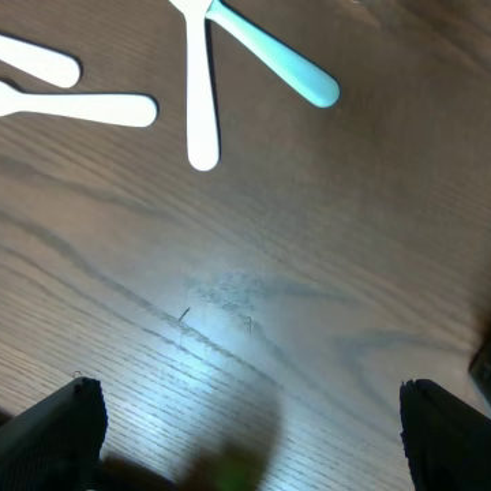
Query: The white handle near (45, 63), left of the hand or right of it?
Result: left
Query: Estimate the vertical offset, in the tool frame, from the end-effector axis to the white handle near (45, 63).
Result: up: 5.0 centimeters
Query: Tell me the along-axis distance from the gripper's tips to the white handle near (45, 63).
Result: 28.2 centimeters
